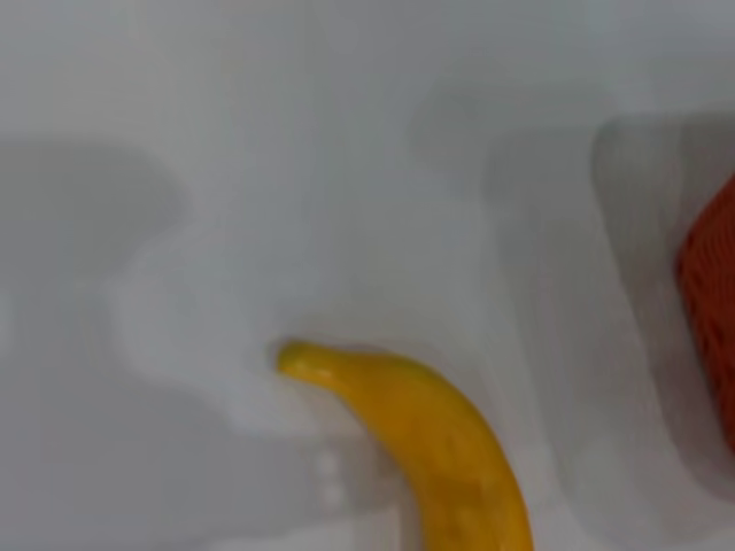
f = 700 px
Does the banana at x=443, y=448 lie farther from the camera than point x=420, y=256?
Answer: nope
